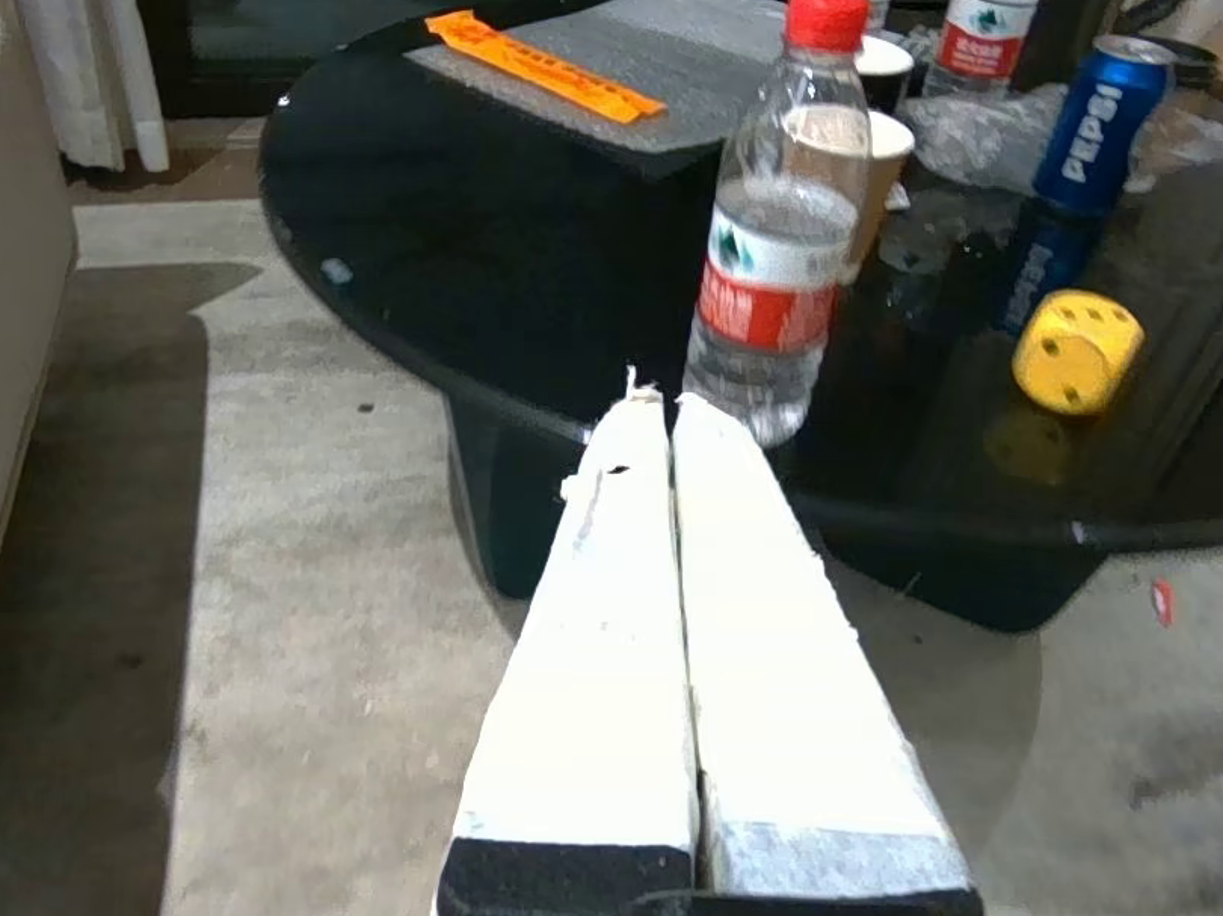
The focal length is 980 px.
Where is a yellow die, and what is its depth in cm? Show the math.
Pixel: (1078, 344)
Edges: (1047, 407), (1103, 296)
Apparent span = sqrt((1103 - 1047)**2 + (407 - 296)**2) = 124 px
True span ~ 6.7 cm
Distance from the camera = focal length * true span / apparent span = 980 * 6.7 / 124 = 53.0 cm
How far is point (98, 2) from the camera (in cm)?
144.1
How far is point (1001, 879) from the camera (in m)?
0.789
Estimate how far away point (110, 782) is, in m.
0.804
